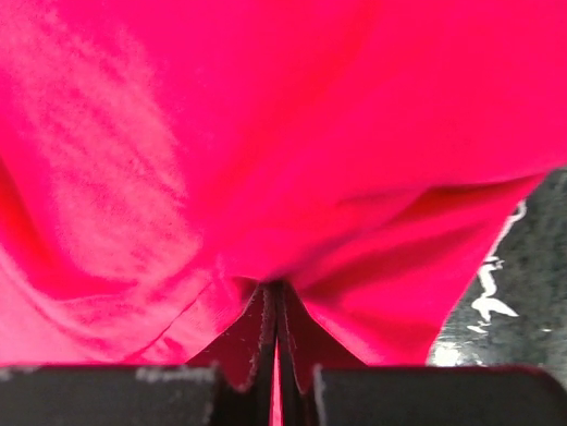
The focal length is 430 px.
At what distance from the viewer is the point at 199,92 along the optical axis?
11.4 centimetres

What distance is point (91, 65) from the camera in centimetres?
11.8

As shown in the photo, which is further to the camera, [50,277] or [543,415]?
[50,277]

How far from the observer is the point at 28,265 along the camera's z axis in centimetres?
15.1

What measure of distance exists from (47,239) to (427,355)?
0.461 feet

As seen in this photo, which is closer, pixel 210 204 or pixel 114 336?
pixel 210 204

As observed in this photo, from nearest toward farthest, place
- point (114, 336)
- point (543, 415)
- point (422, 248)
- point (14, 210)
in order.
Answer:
1. point (543, 415)
2. point (422, 248)
3. point (14, 210)
4. point (114, 336)

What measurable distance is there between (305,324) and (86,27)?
0.095m

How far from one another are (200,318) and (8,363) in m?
0.122

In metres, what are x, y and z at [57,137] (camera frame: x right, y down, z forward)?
(-0.071, -0.023, 0.133)

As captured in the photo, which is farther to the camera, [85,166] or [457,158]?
[85,166]

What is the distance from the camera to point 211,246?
0.138 metres

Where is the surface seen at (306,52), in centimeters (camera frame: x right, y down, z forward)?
(0.6, -3.9, 10.6)

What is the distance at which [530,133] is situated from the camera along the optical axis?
10.3cm

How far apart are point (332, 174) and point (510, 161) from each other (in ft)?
0.147

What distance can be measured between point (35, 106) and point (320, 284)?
104mm

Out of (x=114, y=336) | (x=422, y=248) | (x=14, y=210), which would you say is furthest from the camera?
(x=114, y=336)

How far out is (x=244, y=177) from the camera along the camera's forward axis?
0.407 feet

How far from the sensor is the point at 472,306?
138 mm

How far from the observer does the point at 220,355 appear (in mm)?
80

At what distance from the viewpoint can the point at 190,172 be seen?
0.127m

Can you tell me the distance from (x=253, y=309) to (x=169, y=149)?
0.053m

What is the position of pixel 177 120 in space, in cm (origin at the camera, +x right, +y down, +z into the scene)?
(-2.9, -2.6, 12.0)
